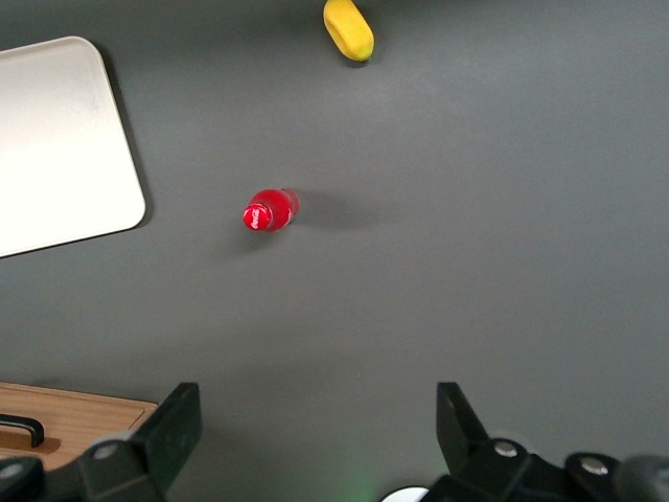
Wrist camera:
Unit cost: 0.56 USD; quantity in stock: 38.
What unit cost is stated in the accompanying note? The stated unit cost is 0.56 USD.
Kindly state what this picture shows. The picture shows a robot gripper's view of a grey surface with a few objects spread across it.
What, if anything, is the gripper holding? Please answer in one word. Nothing
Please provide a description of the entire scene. A plain grey surface holds a small red item with white lettering near the centre and a yellow, elongated object near the top edge. A pale, flat tray-like object with rounded corners lies at the upper left, and part of a wooden object with a black handle is visible at the lower left. Two black gripper fingers extend into view from the bottom, with a partly visible white object between them at the lower edge.
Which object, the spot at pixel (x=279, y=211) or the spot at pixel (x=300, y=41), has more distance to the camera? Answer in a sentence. The spot at pixel (x=300, y=41) is farther.
